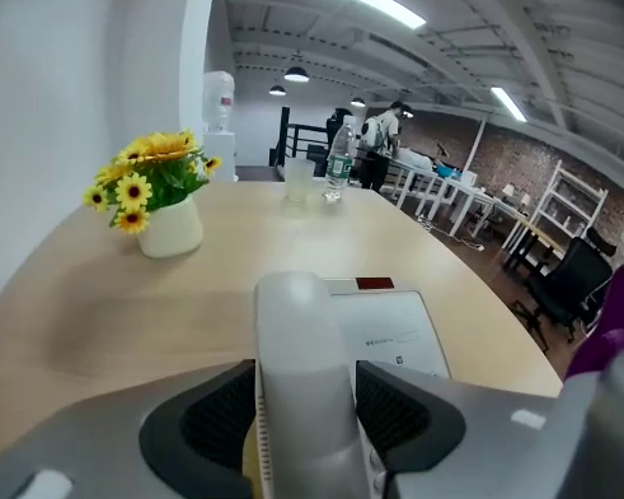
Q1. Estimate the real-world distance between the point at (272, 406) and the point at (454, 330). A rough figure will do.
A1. approx. 11 inches

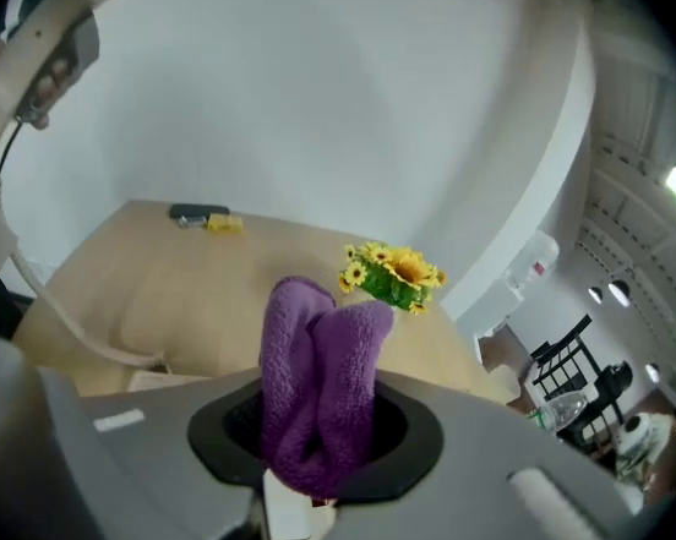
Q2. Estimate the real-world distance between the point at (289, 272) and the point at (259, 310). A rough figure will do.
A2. approx. 5 inches

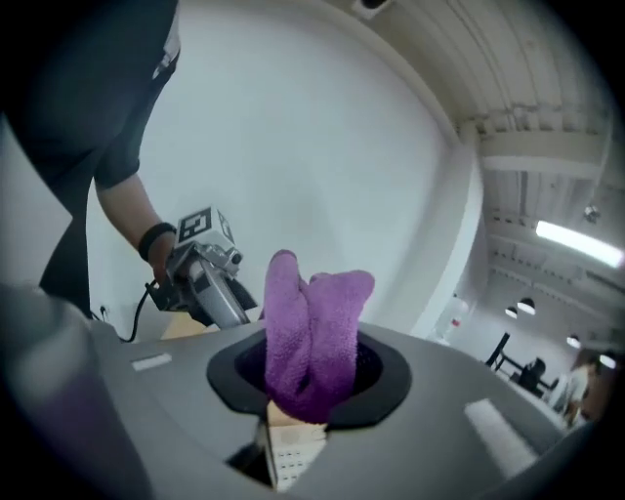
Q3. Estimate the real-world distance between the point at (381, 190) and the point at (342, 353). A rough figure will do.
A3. approx. 35 inches

